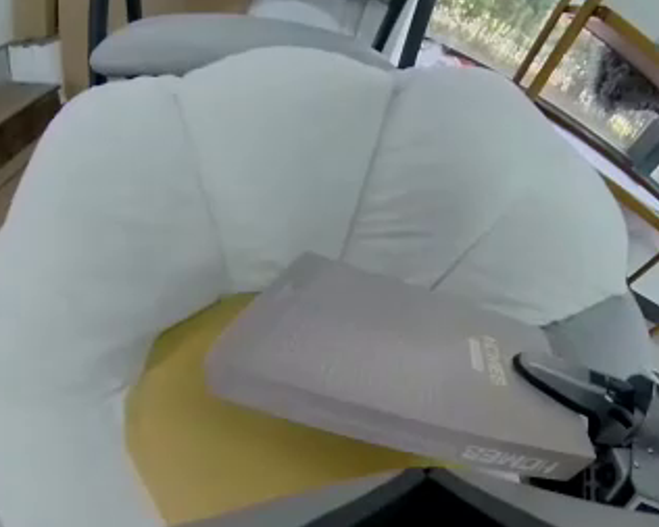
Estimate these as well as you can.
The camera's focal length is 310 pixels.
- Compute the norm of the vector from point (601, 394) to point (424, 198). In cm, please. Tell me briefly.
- Around 30.4 cm.
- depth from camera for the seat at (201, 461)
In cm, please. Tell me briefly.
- Depth: 26.0 cm.
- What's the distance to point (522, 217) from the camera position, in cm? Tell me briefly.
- Approximately 37.2 cm.
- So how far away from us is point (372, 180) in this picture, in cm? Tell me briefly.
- Roughly 39.7 cm from the viewpoint.
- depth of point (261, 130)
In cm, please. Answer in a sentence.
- The camera is 35.2 cm from point (261, 130).
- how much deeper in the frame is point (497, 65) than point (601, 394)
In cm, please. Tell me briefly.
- Around 69.0 cm deeper.
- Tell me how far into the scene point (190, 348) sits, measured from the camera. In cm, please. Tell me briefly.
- Maybe 33.8 cm.
